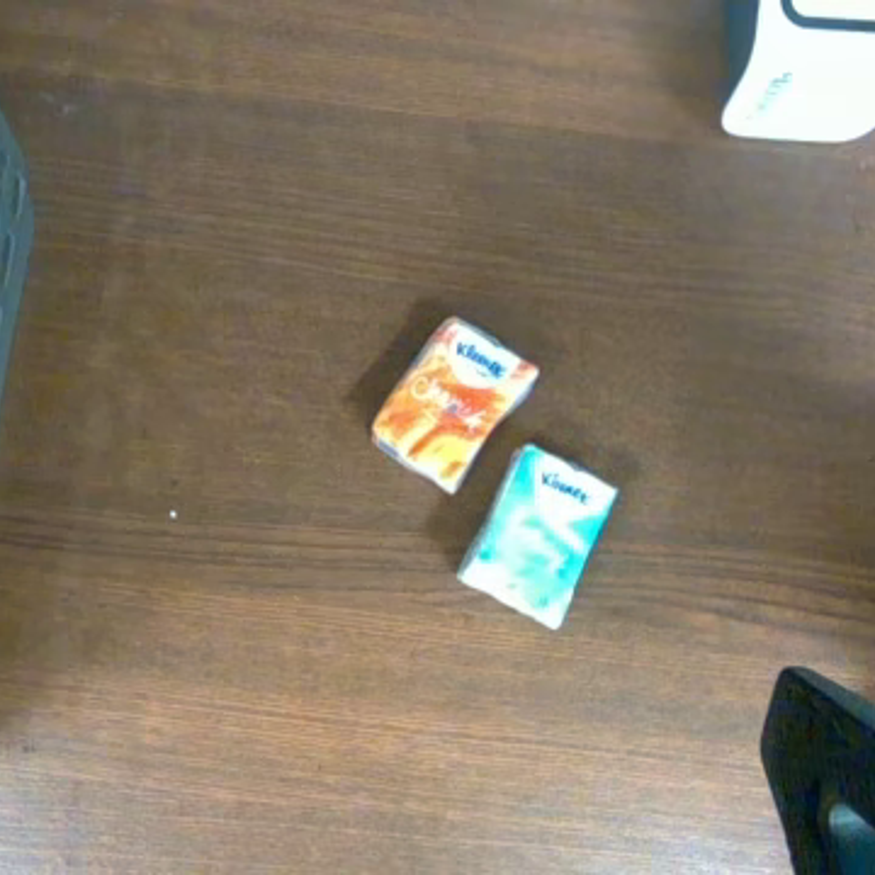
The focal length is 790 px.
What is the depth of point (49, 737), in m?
0.384
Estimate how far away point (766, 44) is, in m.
0.404
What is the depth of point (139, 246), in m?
0.436
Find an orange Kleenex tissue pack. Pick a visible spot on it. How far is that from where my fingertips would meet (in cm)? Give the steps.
Where the fingertips would meet: pixel (373, 719), depth ≈ 9.5 cm
Orange Kleenex tissue pack: pixel (467, 380), depth ≈ 39.9 cm
Ahead = object depth - fingertip depth = 39.9 - 9.5 = 30.4 cm
Right of the fingertips ≈ 4.5 cm
Down from the fingertips ≈ -6.4 cm
Total distance = √(ahead² + right² + down²) = √(30.4² + 4.5² + (-6.4)²) = 31.4 cm
